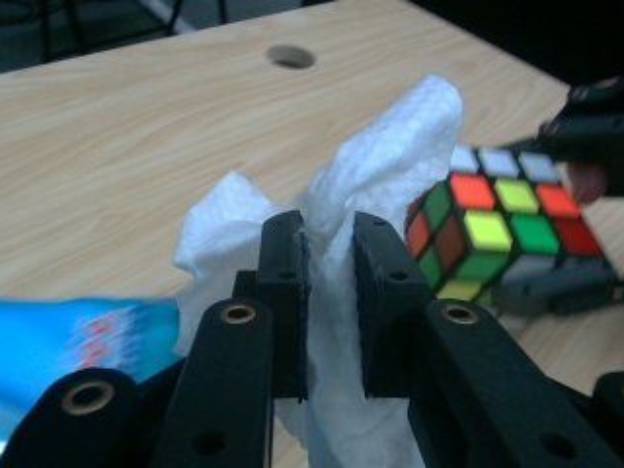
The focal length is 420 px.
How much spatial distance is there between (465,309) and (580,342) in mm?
233

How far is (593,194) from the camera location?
0.642ft

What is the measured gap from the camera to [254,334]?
65mm

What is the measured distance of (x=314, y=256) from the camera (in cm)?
10.0

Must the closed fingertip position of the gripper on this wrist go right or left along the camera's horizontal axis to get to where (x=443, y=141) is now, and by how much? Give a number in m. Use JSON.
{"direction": "right", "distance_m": 0.034}

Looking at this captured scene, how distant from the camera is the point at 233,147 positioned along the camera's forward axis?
12.48 inches

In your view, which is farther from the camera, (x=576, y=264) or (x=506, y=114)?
(x=506, y=114)

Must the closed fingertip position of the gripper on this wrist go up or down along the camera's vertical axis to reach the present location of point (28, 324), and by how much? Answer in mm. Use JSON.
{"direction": "down", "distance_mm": 23}

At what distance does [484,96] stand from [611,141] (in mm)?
277

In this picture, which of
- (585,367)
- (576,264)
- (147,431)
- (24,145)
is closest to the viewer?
(147,431)

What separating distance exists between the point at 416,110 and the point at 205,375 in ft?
0.287

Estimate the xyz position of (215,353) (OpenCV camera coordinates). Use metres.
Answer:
(-0.014, 0.017, 0.061)

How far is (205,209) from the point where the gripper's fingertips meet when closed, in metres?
0.049

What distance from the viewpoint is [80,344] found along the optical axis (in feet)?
0.445

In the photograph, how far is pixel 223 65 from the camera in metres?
0.392

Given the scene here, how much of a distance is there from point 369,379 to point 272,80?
353 millimetres

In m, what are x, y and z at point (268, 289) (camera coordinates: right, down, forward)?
(-0.008, 0.010, 0.077)

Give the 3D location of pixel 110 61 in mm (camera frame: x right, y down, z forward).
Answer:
(-180, -154, 365)

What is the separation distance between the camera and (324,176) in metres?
0.109

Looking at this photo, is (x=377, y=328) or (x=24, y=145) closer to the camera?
(x=377, y=328)

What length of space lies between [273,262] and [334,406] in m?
0.034

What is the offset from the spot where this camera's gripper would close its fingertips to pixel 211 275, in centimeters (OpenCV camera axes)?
(-3.3, 0.5, 1.6)

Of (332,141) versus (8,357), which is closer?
(8,357)

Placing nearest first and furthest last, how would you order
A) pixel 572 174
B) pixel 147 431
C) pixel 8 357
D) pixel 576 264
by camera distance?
pixel 147 431, pixel 8 357, pixel 576 264, pixel 572 174

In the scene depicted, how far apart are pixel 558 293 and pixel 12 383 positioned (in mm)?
182

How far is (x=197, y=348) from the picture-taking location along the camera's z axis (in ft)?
0.202

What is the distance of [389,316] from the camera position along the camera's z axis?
0.076 m
